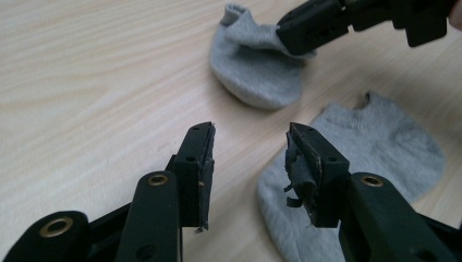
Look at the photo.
Does the grey knitted sock located at 255,69 measure wider than 4 cm across?
Yep
How long is the grey knitted sock located at 255,69 in actual size, in centimeters? Answer in a sentence.
The span of the grey knitted sock located at 255,69 along its longest direction is 7.9 cm.
